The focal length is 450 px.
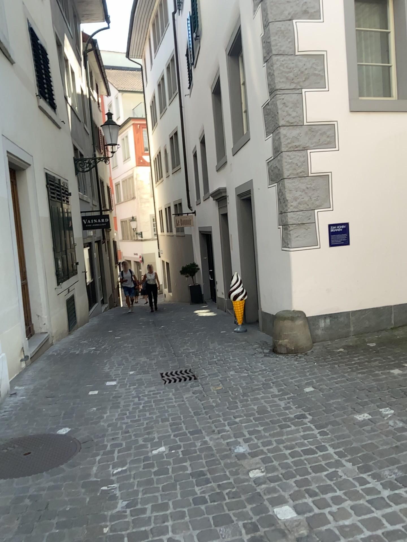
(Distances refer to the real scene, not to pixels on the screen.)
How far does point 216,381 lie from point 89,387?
51.5 inches

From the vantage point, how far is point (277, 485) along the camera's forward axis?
2555mm

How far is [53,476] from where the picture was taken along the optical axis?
2.88 meters

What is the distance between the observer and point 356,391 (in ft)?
12.5

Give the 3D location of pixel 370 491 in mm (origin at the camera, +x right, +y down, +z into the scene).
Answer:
(879, 1172, 2389)

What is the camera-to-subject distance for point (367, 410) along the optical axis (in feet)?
11.2

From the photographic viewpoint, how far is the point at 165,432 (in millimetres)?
3439

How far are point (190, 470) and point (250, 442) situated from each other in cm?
50

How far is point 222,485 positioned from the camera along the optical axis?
2609 millimetres

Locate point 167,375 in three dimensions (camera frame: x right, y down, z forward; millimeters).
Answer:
(-397, 1136, 4875)

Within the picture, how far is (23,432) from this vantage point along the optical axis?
11.9 feet

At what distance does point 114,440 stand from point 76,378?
1.74m

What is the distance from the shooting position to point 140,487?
8.78 ft

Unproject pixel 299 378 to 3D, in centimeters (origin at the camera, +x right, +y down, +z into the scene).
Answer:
(91, 105, 433)

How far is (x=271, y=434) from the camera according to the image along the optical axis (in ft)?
10.5
